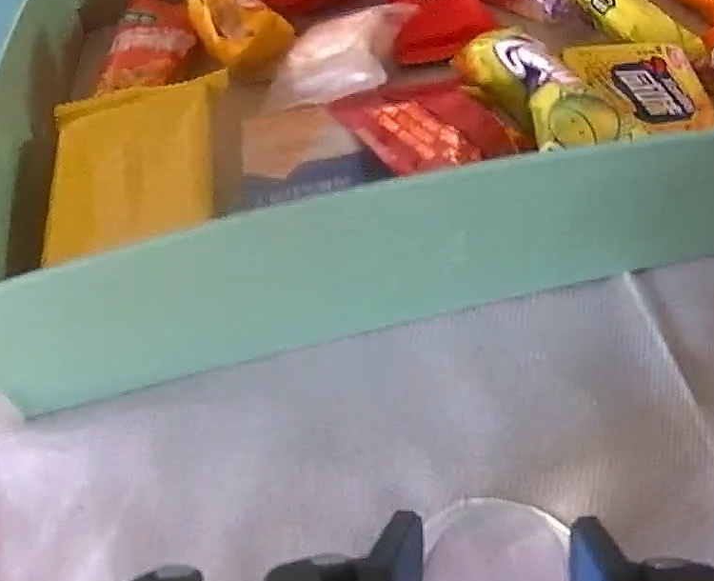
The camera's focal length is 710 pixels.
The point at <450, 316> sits 21.2 cm from the camera.
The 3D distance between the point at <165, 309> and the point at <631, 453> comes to 13.1 cm.
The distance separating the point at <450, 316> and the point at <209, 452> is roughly 8.1 cm.
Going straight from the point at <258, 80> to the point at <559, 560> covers 21.1 cm.
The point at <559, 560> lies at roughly 13.5 cm from the camera.
